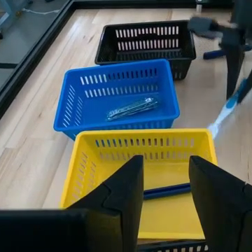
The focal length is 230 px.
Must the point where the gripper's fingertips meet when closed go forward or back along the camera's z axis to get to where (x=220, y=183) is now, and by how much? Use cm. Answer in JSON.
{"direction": "back", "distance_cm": 3.7}

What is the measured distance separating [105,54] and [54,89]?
0.11m

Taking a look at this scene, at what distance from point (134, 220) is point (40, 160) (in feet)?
0.89

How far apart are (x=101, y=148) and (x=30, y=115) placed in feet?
0.55

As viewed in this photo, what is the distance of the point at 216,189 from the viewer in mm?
70

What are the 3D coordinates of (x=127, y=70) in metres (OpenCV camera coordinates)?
(0.004, -0.083, 0.343)

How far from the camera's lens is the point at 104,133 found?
260 mm

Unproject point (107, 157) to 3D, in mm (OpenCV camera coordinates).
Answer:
(-23, 40, 290)

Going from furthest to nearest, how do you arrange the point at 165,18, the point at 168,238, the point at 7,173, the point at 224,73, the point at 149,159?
the point at 165,18, the point at 224,73, the point at 7,173, the point at 149,159, the point at 168,238

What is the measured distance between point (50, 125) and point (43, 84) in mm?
104

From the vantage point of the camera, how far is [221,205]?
0.07 m

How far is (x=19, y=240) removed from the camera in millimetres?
37

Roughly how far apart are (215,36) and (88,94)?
0.685 feet

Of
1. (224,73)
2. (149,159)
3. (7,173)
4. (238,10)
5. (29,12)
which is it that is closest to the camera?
(238,10)

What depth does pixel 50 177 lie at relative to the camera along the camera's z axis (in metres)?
0.30

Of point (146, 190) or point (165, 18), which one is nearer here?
point (146, 190)

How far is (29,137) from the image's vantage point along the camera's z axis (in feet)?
1.16

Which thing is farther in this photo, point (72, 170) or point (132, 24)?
point (132, 24)

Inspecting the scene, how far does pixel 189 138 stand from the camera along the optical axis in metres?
0.25

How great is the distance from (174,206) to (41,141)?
0.21m

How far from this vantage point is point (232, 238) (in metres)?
0.06

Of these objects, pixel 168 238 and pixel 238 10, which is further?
pixel 238 10

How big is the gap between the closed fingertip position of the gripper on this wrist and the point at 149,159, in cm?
17.8

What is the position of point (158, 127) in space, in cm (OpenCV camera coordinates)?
(4.2, 0.1, 28.5)

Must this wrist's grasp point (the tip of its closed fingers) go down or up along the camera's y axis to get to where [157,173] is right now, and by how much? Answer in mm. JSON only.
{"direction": "down", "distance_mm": 39}

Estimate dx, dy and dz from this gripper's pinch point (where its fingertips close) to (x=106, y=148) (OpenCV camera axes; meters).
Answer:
(-0.043, 0.007, 0.170)

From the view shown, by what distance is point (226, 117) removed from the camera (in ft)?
1.04
